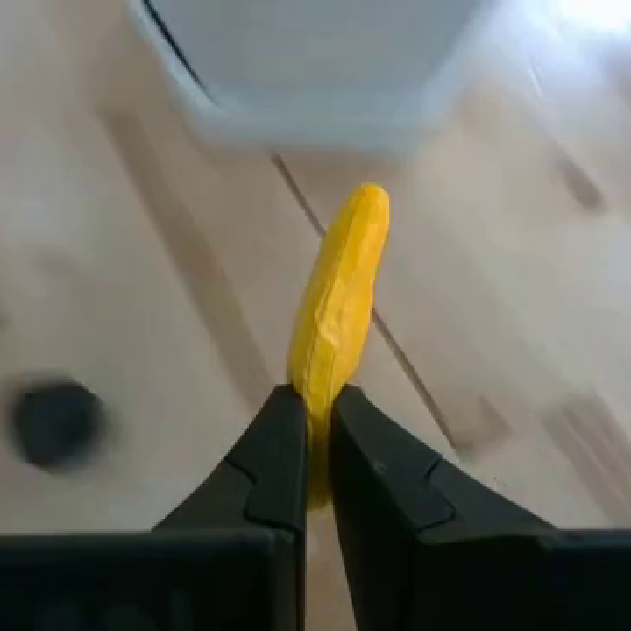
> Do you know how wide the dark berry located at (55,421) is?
about 1.0 in
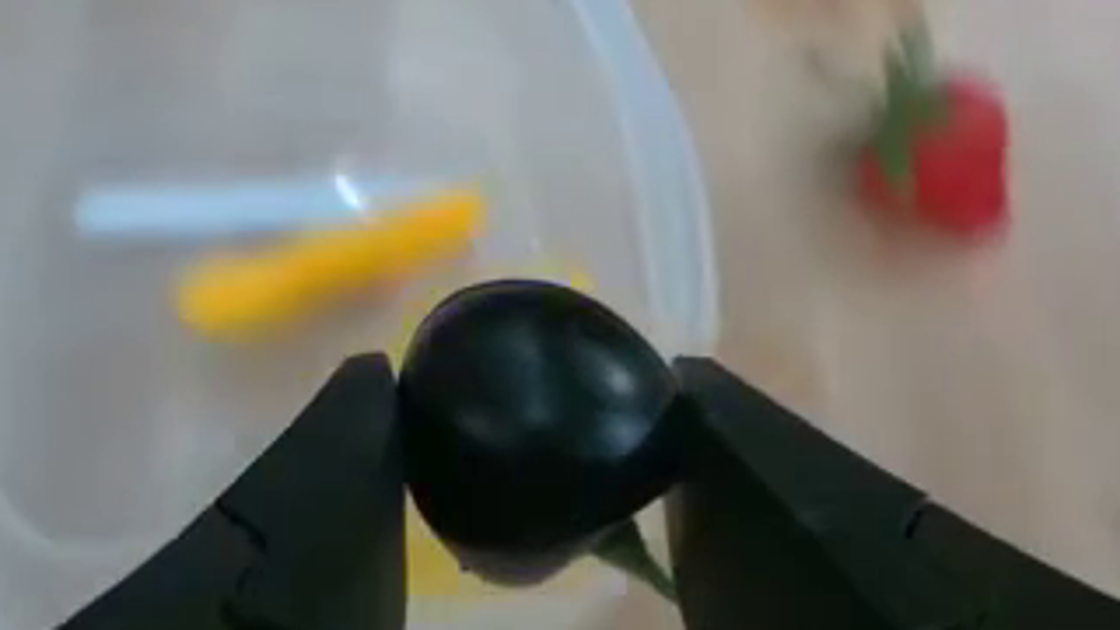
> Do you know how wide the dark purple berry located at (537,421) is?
about 1.0 in
